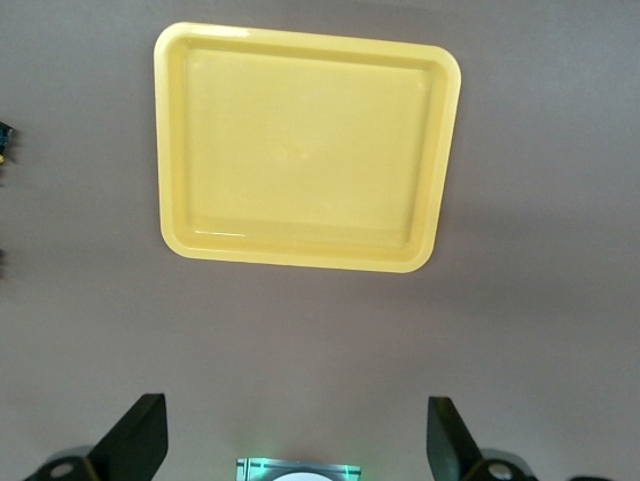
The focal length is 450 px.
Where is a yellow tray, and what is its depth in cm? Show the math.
Location: (304, 142)
Endpoints: (158, 137), (448, 160)
Span in the image = sqrt((448 - 158)**2 + (160 - 137)**2) = 291 px
Physical span ~ 33.0 cm
Depth = focal length * physical span / span in the image = 450 * 33.0 / 291 = 51.0 cm
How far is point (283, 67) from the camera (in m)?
0.50
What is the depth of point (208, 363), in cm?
62.9
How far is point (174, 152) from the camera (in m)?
0.51
